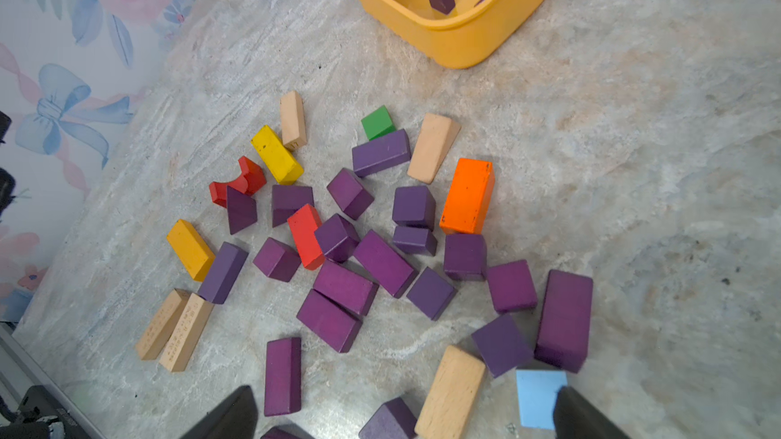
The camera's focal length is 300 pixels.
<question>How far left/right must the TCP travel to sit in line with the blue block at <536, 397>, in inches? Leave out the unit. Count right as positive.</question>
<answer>3.3</answer>
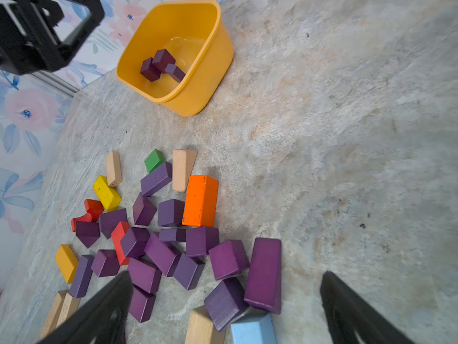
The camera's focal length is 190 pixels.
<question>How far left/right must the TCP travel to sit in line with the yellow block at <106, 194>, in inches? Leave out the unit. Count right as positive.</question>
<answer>-10.2</answer>
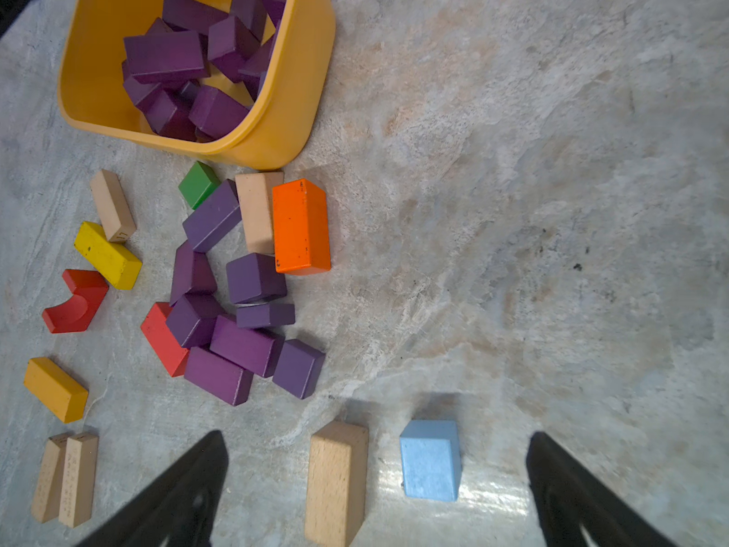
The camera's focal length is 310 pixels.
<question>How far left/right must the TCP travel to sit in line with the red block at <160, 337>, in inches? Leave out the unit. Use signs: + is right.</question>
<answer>-8.2</answer>
